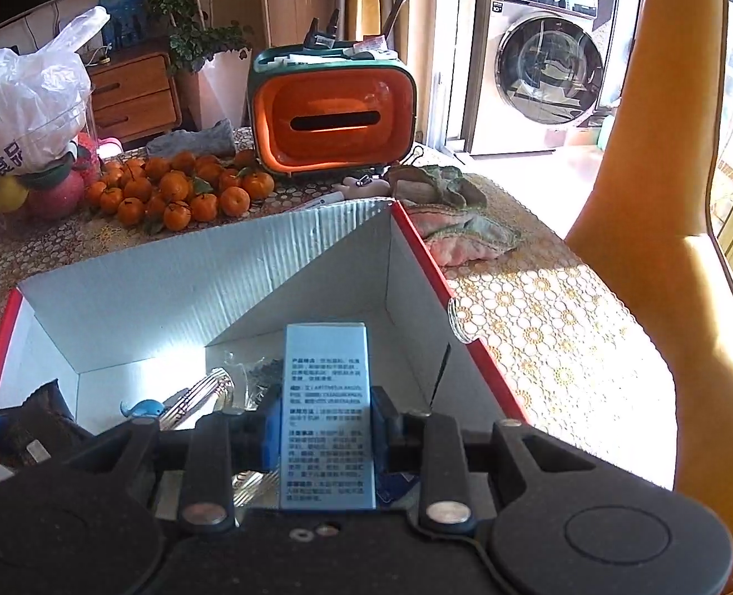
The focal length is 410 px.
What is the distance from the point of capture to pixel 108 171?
0.472 metres

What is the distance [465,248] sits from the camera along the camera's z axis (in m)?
0.390

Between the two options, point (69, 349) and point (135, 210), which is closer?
point (69, 349)

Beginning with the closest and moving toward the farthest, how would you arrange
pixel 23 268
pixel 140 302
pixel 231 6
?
pixel 140 302
pixel 23 268
pixel 231 6

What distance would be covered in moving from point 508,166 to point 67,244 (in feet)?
5.525

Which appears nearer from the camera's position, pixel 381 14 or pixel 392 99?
pixel 392 99

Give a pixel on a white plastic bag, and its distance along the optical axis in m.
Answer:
(20, 113), 0.309 m

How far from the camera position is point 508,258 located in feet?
1.322

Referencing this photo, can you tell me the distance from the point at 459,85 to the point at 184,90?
42.22 inches

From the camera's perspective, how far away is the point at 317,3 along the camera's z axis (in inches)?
46.65

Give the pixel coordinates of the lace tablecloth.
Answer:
(531, 319)

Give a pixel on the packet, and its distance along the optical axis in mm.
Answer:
[40,427], 117 mm

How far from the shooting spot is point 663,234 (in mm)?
430

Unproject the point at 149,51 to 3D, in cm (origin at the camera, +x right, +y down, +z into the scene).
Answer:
(-79.3, -93.4, 120.0)

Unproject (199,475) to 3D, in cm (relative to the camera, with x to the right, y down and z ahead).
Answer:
(-2.9, 3.2, 6.4)

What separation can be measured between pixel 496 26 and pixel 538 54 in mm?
251

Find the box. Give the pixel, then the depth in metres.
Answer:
[169,296], 0.268 metres

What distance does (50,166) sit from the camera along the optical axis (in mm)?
383

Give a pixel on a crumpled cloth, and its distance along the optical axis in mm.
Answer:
(454, 218), 384 mm

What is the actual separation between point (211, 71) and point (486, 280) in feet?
4.649

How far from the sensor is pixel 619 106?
1.456ft

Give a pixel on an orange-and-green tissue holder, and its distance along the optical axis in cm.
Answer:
(331, 113), 42.5 cm

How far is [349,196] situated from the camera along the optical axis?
44.3cm
